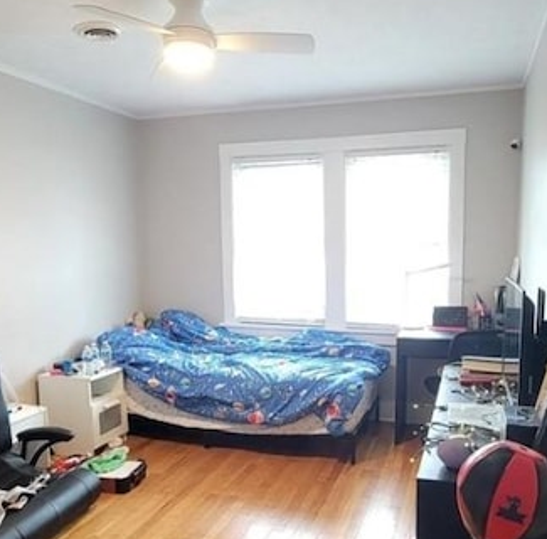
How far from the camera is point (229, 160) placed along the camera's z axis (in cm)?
499

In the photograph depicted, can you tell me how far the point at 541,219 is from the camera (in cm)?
292

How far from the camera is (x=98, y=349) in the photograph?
4.22 meters

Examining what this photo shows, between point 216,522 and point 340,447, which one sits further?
point 340,447

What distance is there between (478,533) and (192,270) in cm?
438

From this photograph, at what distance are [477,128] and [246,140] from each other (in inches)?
72.0

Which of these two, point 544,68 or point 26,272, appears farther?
point 26,272

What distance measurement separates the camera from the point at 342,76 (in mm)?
3983

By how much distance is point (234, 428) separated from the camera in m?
3.85

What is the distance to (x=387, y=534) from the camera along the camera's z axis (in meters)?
2.75

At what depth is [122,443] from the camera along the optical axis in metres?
4.02

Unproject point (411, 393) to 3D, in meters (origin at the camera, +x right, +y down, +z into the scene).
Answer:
(1.06, 0.96, 4.39)

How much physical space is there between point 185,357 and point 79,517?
5.14 feet

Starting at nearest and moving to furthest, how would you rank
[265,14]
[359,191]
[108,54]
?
[265,14] → [108,54] → [359,191]

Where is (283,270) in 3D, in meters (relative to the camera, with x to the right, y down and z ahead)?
(0.09, 0.02, 4.92)

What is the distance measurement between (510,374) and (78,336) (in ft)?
10.1

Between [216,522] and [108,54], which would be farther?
[108,54]

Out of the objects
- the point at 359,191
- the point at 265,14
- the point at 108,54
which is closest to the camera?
the point at 265,14

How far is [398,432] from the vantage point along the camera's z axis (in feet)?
13.4

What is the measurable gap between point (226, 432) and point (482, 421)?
2.26 m

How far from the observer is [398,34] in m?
3.14

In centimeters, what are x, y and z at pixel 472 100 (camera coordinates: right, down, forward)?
(147, -124, 437)

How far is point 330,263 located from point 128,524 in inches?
101
